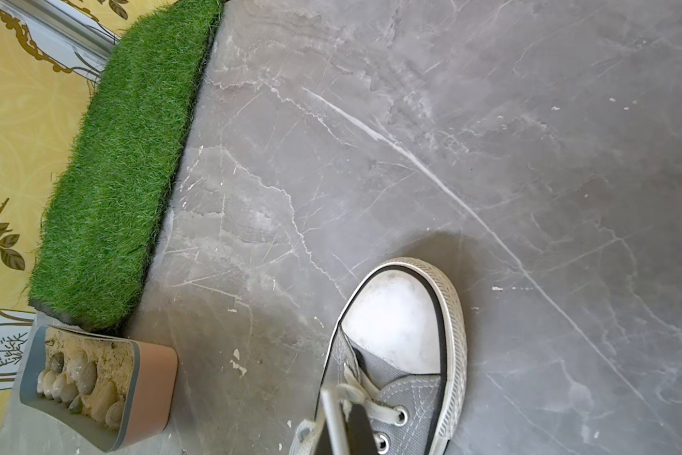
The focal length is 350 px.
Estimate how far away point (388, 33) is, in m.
0.318
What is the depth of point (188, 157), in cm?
45.2
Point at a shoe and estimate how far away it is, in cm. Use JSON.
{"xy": [396, 357], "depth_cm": 19.3}
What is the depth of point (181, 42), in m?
0.516
